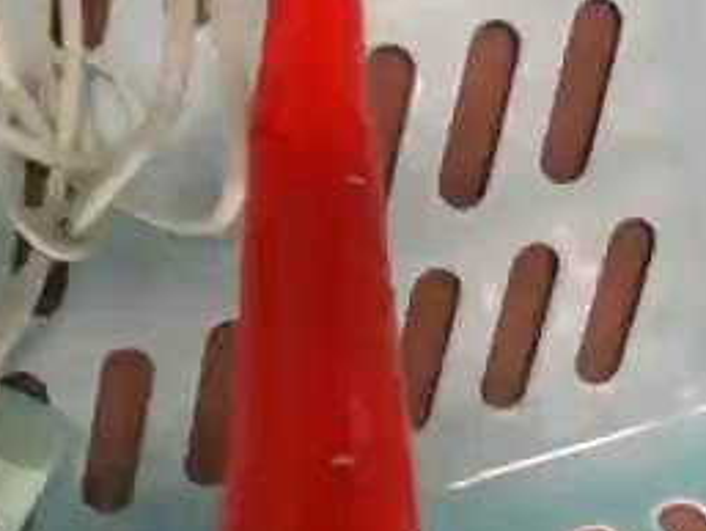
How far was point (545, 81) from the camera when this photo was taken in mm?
213

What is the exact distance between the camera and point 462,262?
222 mm

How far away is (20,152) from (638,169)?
124 millimetres

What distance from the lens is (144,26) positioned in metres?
0.203

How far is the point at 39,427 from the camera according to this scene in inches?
8.29

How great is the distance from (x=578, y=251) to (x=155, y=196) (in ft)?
0.289

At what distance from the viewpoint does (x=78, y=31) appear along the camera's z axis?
19.6 cm

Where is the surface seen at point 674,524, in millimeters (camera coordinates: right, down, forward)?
(66, 53, 216)

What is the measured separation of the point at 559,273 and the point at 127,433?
96 mm

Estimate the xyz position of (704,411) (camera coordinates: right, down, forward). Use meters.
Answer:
(0.079, 0.033, 0.235)

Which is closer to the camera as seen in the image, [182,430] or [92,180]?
[92,180]

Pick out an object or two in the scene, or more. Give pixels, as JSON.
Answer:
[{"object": "toy carrot", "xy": [311, 403]}]

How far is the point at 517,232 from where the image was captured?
0.726 ft

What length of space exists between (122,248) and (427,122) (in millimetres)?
66

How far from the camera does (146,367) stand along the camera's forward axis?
0.727 ft

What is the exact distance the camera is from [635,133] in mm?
218
